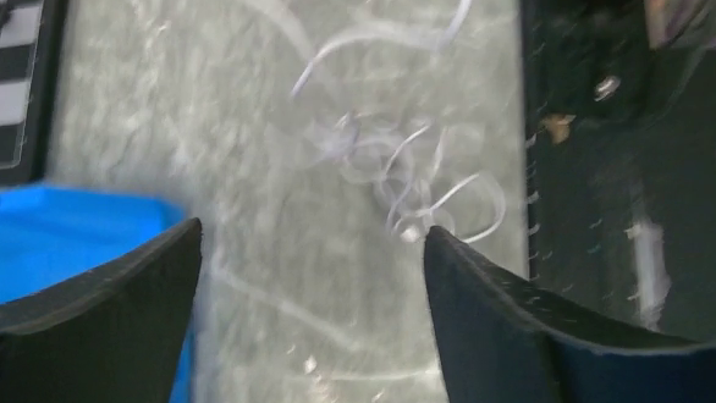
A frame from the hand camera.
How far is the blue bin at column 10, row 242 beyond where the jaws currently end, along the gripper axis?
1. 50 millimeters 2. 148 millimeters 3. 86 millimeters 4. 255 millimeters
3
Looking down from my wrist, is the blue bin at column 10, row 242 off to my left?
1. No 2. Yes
2
